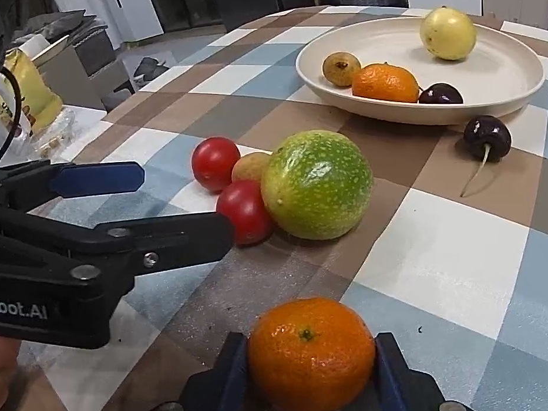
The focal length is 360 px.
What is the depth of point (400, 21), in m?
0.337
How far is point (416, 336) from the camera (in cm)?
15.0
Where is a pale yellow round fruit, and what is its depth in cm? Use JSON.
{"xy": [447, 33], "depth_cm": 27.3}
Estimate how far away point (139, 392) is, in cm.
15.5
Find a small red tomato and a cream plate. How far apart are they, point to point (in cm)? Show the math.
Small red tomato: at (238, 202), depth: about 18.0 cm
Cream plate: at (503, 73), depth: about 27.5 cm
Gap across the image: about 26.4 cm
Depth gap = 27.5 - 18.0 = 9.5 cm
Distance = sqrt(gap across the image^2 + depth gap^2) = sqrt(26.4^2 + 9.5^2) = 28.1 cm
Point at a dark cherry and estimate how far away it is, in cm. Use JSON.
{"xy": [444, 94], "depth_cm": 22.0}
